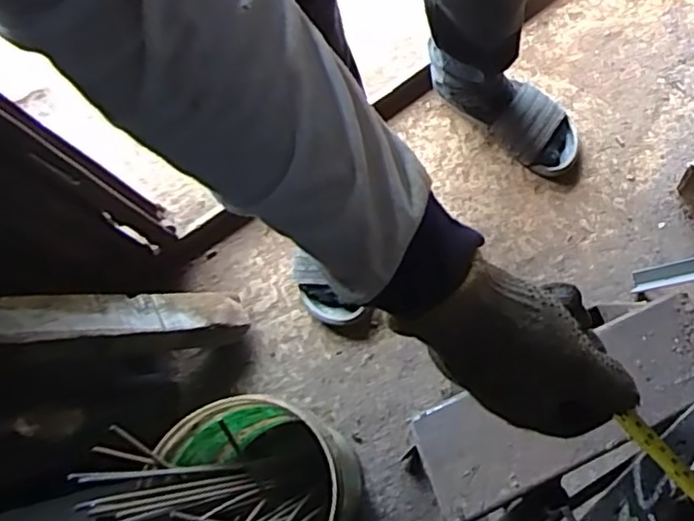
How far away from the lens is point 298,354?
89.3cm

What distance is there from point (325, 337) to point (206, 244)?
0.231 metres

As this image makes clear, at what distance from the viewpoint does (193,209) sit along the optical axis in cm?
101.5

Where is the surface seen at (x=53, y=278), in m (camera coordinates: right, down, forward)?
(-0.314, 0.015, 0.821)

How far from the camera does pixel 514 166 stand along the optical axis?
90.2cm

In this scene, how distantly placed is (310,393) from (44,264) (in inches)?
13.20

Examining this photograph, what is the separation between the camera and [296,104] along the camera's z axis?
296 millimetres

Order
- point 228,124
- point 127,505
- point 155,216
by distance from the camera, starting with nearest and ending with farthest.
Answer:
point 228,124, point 127,505, point 155,216

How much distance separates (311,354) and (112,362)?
0.228 meters

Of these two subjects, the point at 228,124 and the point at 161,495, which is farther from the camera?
the point at 161,495

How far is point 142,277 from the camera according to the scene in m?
0.929

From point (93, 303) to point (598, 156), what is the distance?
0.674 metres

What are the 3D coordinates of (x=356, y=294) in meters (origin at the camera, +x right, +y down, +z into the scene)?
(0.007, 0.016, 0.314)

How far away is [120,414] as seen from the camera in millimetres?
826

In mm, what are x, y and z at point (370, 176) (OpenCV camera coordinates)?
(13, -40, 301)

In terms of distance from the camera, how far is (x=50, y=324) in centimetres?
72.6

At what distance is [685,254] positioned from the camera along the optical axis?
0.804 m

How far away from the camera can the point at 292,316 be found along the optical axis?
907mm

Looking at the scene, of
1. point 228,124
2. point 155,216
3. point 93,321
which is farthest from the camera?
point 155,216

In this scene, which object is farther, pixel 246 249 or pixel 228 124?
pixel 246 249

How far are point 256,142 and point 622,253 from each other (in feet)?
2.252

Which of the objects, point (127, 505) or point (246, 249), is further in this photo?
point (246, 249)

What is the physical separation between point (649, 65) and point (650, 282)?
365 millimetres
